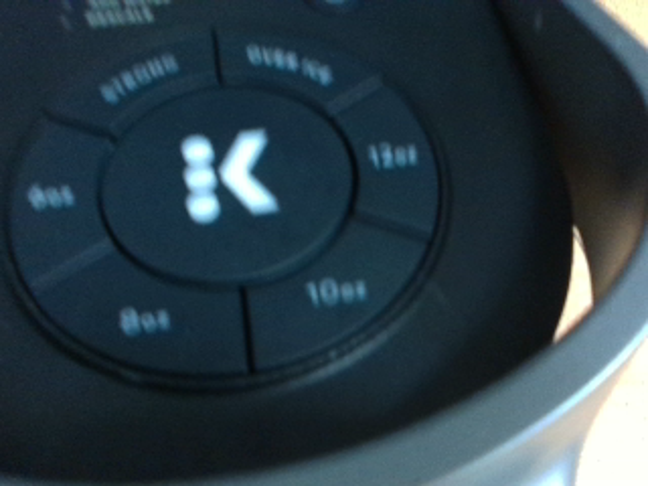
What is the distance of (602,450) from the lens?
1.253ft

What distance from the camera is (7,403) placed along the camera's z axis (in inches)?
5.44

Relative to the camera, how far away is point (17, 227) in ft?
0.494

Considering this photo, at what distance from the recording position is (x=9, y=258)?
14.9 cm
